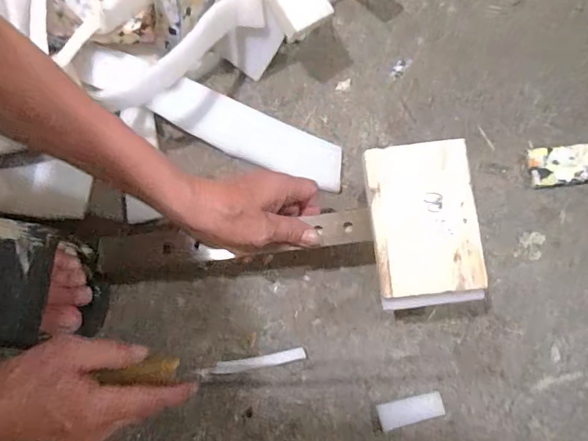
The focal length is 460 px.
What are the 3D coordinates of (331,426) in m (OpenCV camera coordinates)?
(0.037, 0.201, 0.444)

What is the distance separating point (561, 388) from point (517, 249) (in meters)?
0.143

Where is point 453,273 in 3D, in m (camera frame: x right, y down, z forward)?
(0.140, 0.046, 0.399)

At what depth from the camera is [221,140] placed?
1.697 feet

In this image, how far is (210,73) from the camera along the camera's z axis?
55.2cm

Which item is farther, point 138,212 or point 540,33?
point 540,33

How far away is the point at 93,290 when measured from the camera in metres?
0.470

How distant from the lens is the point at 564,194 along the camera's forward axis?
1.645ft

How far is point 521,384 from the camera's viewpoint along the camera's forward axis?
1.489 feet

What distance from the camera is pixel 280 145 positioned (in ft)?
1.697

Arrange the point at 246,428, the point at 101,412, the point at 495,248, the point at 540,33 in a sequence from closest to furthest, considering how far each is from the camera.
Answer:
the point at 101,412
the point at 246,428
the point at 495,248
the point at 540,33

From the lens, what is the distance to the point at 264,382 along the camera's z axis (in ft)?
1.499

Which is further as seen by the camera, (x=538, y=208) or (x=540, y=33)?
(x=540, y=33)

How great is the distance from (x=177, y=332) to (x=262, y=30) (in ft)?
1.117

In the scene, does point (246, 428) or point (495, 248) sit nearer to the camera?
point (246, 428)

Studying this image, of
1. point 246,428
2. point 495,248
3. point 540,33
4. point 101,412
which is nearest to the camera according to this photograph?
point 101,412

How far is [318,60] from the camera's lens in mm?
548

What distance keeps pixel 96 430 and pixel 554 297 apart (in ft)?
1.456

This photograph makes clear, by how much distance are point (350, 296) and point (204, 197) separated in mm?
198

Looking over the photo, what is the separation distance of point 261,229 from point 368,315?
0.543ft

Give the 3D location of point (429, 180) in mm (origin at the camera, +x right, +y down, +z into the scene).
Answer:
(121, -36, 410)

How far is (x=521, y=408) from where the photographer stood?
0.449 m

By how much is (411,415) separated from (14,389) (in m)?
0.338
